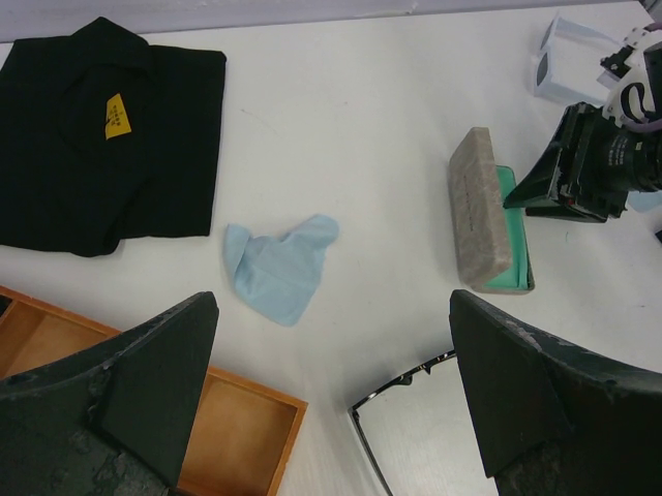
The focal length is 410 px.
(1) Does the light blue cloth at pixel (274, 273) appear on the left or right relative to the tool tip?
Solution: left
